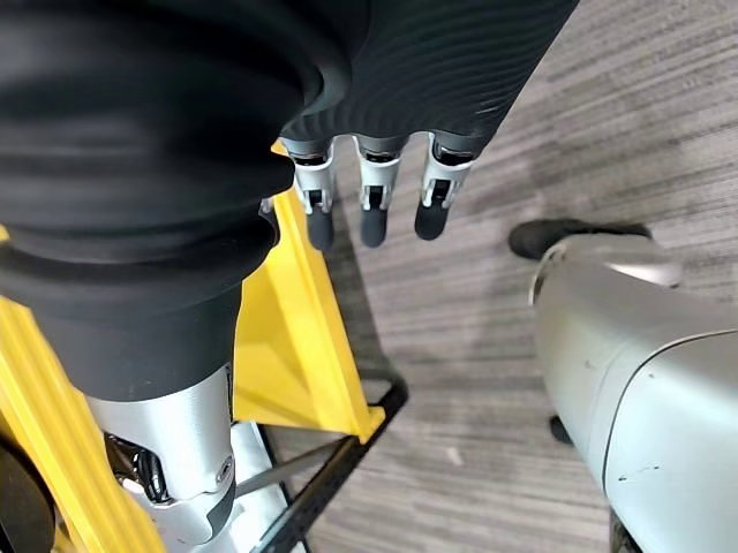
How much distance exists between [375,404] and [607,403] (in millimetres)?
590

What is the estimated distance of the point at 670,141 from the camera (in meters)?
0.45

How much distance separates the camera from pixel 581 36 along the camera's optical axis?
1.488ft

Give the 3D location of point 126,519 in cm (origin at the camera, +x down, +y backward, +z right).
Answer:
(17.8, -29.1, -17.9)

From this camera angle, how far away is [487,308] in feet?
1.99

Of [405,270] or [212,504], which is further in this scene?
[405,270]

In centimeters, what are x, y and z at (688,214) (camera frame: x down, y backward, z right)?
(-10.1, -46.0, 42.4)

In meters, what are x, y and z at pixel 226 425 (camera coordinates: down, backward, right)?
(0.029, -0.082, -0.028)

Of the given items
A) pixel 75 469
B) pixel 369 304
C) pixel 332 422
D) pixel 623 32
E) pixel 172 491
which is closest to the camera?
pixel 172 491

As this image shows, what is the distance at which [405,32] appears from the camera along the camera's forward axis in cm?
7.1

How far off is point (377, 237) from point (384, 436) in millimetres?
728

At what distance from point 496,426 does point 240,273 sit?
28.13 inches

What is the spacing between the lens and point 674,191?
1.510 feet

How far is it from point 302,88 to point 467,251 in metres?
0.57

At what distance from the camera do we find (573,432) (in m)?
0.18

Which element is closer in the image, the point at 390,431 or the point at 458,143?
the point at 458,143

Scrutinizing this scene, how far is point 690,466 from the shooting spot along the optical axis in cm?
12.3

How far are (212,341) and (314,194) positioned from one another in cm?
11.9

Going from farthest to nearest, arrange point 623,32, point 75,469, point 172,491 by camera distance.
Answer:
point 623,32 → point 75,469 → point 172,491

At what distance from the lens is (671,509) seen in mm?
127

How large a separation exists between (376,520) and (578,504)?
1.690ft

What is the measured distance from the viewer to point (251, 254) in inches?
2.57
